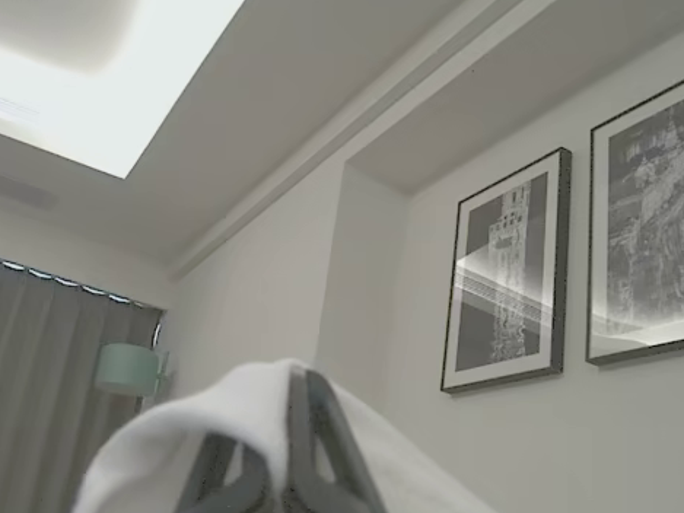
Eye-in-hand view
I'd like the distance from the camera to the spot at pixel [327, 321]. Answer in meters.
2.313 m.
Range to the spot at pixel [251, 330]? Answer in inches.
110.4 in.
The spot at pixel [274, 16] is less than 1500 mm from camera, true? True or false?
False.
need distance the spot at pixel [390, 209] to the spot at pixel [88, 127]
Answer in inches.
60.7 in.
